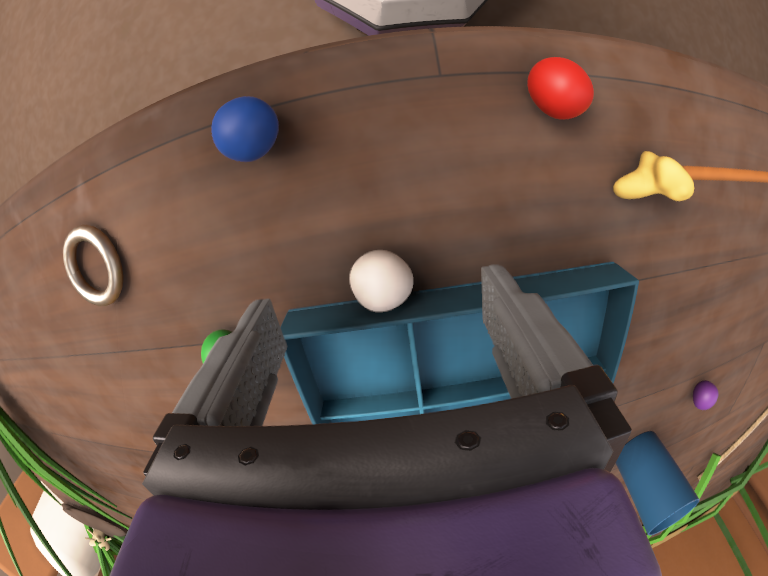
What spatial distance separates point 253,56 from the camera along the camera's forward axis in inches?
30.18

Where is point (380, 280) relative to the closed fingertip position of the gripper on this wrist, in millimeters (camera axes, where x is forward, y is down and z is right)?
(14, -13, 1)

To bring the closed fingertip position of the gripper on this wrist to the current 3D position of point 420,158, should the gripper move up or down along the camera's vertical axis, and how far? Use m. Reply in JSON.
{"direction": "up", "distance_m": 0.078}

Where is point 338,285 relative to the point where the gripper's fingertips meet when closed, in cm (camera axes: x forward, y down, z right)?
(5.1, -1.1, -2.5)

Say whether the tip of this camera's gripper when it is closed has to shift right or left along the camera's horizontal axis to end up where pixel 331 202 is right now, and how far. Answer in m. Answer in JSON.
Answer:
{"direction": "left", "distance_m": 0.026}

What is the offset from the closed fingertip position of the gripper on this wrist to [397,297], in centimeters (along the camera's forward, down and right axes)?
(1.8, -0.5, 1.0)

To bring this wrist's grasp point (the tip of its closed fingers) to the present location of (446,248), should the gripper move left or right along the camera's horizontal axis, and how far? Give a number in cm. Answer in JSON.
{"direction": "right", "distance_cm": 3.9}

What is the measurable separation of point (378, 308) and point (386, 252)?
2.9cm

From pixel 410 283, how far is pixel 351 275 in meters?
0.031

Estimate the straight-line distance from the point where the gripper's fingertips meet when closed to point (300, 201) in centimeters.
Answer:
7.7

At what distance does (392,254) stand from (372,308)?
3.0 centimetres

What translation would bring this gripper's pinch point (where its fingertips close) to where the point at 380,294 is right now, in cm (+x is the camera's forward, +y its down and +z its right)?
(1.6, -0.7, 0.1)

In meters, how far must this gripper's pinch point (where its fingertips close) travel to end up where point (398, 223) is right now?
0.058

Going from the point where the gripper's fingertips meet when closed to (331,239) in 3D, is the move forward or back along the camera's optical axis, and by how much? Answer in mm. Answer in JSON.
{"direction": "forward", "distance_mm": 38}

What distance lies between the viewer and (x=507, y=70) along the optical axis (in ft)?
0.485

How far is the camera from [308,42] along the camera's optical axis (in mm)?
758

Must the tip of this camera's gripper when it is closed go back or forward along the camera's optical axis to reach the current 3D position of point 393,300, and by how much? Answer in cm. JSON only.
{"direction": "forward", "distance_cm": 1.8}

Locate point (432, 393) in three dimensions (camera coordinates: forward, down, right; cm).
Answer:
(23.1, 7.4, 3.4)

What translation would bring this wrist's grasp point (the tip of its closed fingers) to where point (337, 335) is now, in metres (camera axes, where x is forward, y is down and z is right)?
(0.062, 0.021, -0.027)

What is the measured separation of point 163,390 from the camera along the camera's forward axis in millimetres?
249
